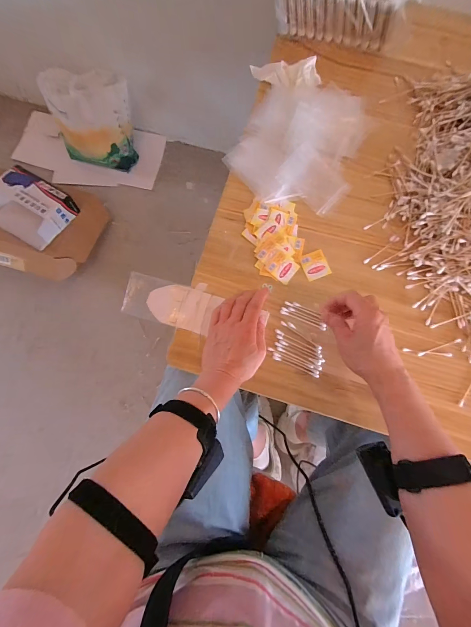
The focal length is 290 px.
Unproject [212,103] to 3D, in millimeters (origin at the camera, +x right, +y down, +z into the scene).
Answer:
(-92, -857, 1165)

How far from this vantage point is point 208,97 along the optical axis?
1148mm

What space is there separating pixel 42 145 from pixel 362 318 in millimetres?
2026

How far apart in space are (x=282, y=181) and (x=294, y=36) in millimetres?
341

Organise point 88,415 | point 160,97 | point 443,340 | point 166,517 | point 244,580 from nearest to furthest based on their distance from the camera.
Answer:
point 166,517 → point 244,580 → point 443,340 → point 160,97 → point 88,415

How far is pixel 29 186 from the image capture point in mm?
1163

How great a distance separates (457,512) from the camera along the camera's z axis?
0.841 feet

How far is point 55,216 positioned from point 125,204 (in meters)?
0.32

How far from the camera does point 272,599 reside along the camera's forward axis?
0.30m

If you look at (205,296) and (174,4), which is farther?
(174,4)

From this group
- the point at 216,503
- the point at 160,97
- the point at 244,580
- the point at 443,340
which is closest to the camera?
the point at 244,580

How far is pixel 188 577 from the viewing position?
312mm

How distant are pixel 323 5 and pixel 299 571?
901mm

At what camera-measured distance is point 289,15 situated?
1.722ft

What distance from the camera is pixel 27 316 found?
198.0cm

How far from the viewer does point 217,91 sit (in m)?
1.13

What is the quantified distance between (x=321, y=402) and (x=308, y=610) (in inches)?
9.32

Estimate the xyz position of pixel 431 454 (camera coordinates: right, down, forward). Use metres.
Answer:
(0.201, 0.145, 0.293)

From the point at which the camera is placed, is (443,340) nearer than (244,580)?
No

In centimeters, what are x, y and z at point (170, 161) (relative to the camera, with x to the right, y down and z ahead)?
(-29.4, -68.7, 128.9)

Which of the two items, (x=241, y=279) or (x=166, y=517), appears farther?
(x=241, y=279)

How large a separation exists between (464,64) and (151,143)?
1100mm

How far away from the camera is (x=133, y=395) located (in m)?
1.10
